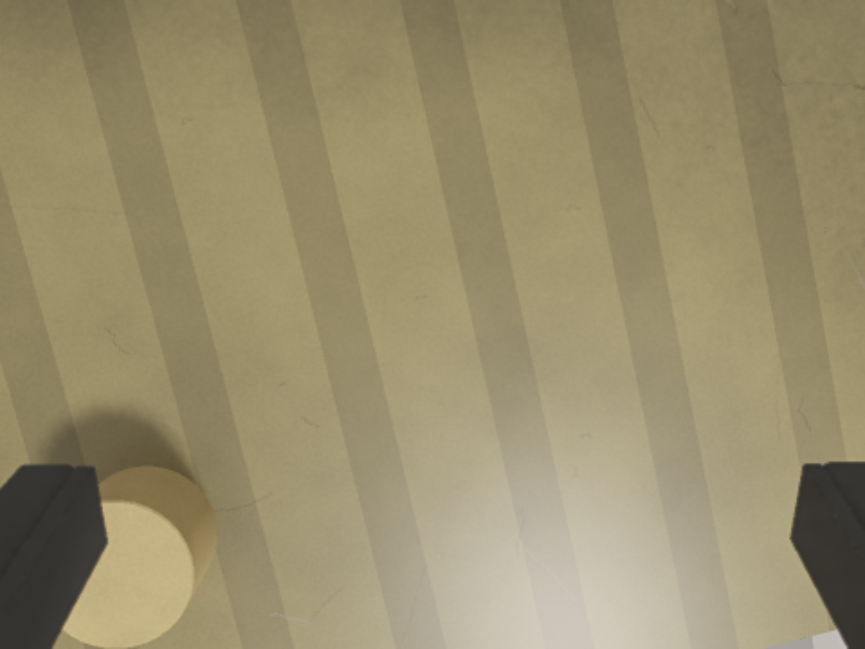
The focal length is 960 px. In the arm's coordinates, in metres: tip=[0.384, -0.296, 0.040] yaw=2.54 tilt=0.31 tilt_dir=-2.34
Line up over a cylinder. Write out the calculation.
Cylinder: at (145, 557)
Spot straight below the gripper: (426, 348)
Gap right in the image ≈ -0.066 m
Gap up in the image ≈ -0.043 m
Image right, in the arm's axes = (cos(yaw), sin(yaw)) = (cos(2.54), sin(2.54)) = (-0.824, 0.566)
Image up, in the arm's axes = (-sin(yaw), cos(yaw)) = (-0.566, -0.824)
Move = gap right × image right + gap up × image up = -0.066 × (-0.824, 0.566) + (-0.043) × (-0.566, -0.824) = (0.079, -0.002) m
New position = tip + move = (0.384, -0.296) + (0.079, -0.002) = (0.463, -0.298) m
Length of the move = √(0.079² + (-0.002)²) = 0.079 m
Lined up before the move (within 0.02 m)? 0.079 ≥ 0.02, so no
